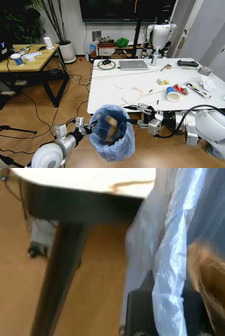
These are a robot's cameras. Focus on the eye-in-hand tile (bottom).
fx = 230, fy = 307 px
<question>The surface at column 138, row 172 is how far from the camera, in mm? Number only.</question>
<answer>196</answer>
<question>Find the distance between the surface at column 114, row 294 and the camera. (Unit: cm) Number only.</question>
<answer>106.5</answer>
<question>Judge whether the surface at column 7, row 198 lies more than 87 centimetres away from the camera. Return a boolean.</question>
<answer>true</answer>
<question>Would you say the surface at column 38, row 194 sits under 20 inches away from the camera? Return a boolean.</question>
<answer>true</answer>
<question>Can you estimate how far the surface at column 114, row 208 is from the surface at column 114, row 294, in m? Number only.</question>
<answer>0.864</answer>
